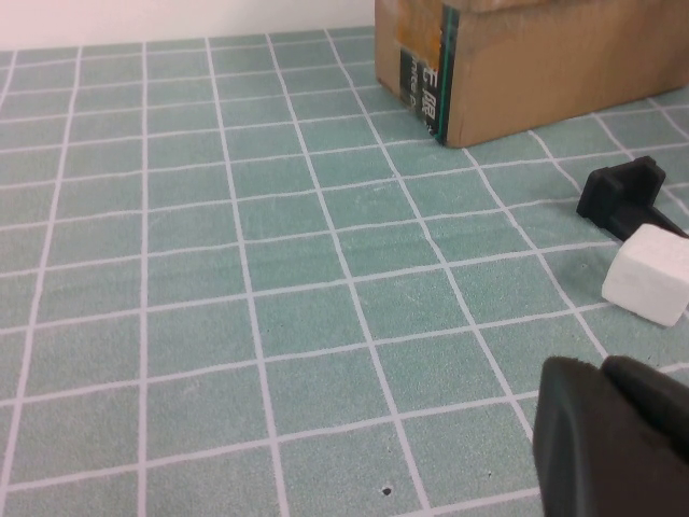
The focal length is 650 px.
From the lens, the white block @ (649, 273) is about 283 mm away.
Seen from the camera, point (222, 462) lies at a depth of 242 mm.
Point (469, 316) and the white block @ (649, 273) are 78 mm apart.
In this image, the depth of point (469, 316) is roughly 299 mm.
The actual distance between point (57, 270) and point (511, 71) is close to 270 mm.
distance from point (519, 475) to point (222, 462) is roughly 109 mm
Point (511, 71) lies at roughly 380 mm from the camera.
